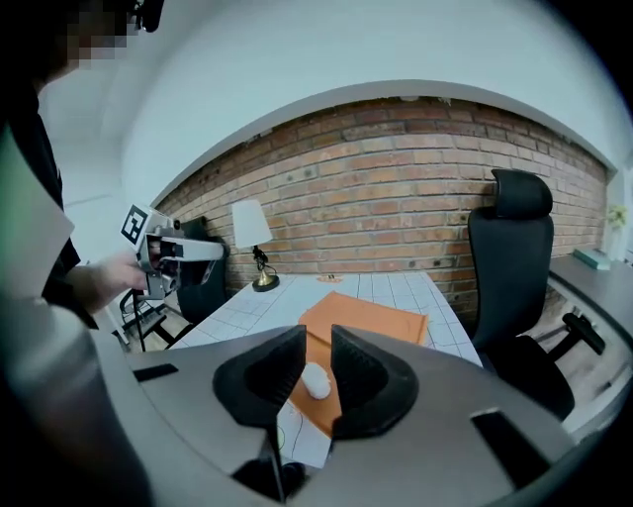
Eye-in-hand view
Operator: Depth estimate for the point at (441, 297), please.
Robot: 388 millimetres
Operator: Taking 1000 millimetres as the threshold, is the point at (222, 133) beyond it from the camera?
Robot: no
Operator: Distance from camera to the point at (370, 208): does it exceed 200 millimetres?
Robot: yes
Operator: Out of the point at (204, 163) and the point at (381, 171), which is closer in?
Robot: the point at (381, 171)
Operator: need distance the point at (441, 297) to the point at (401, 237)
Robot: 268 millimetres
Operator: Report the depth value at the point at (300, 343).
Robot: 97 millimetres
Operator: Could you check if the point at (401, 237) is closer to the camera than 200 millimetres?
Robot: no
